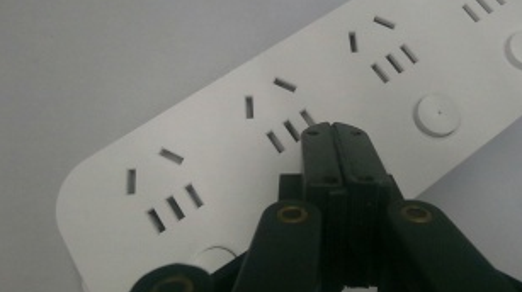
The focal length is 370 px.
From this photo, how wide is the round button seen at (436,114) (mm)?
14 millimetres
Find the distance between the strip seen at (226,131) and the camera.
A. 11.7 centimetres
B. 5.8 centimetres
A.
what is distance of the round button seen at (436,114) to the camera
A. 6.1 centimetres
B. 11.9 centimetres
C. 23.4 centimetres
B.
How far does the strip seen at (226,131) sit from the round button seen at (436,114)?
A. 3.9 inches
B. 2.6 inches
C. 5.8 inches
B.
